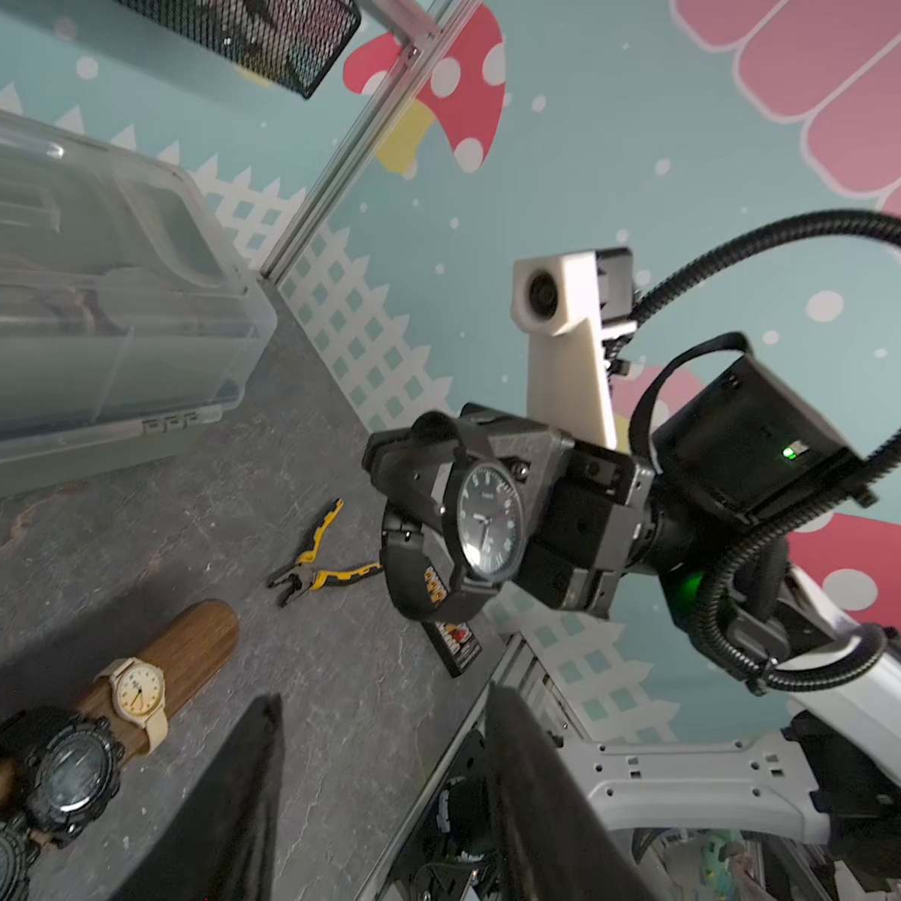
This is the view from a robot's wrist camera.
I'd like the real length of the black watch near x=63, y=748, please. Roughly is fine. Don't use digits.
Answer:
seven centimetres
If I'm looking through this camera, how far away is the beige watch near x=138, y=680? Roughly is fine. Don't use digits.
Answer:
thirty-three centimetres
